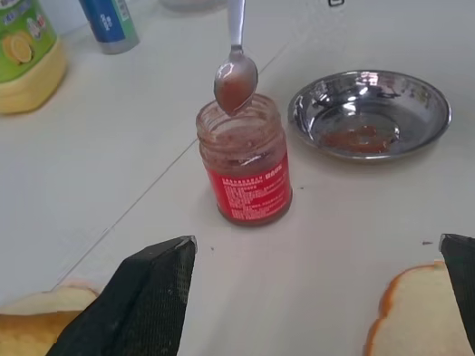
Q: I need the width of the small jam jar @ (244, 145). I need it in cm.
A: Looks like 5.2 cm.
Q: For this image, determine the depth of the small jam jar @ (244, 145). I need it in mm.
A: Close to 208 mm.
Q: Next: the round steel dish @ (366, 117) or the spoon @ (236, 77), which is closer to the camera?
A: Going with the spoon.
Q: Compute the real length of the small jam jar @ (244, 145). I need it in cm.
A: My estimate is 7.7 cm.
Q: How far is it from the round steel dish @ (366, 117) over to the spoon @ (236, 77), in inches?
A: 6.4 in
